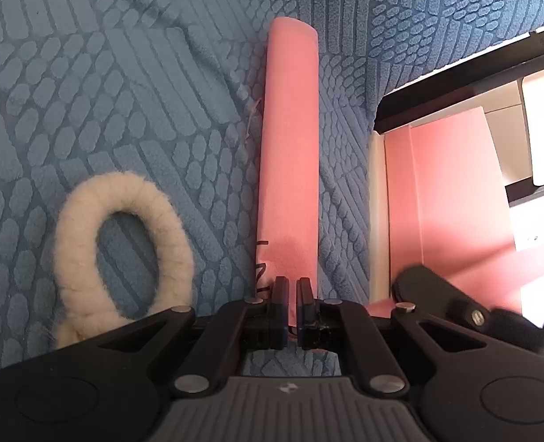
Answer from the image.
Prompt: Which one is more in the foreground, the point at column 91, row 363 or the point at column 300, row 202?
Response: The point at column 91, row 363.

Prompt: Which has the larger distance to the camera, the point at column 36, row 167 or the point at column 532, row 76?
Response: The point at column 532, row 76.

Prompt: Could you estimate how far the point at column 69, row 44 is from the camera?
Response: 4.3 in.

Prompt: Tell me the distance between the point at column 36, row 167 and the point at column 334, row 181.
Response: 8.1 in.

Prompt: 3 in: is the point at column 160, row 3 farther than that from the camera? Return a boolean.
Response: True

Prompt: What distance separates the point at column 300, row 202 from the point at column 160, row 3?
Response: 5.5 in.

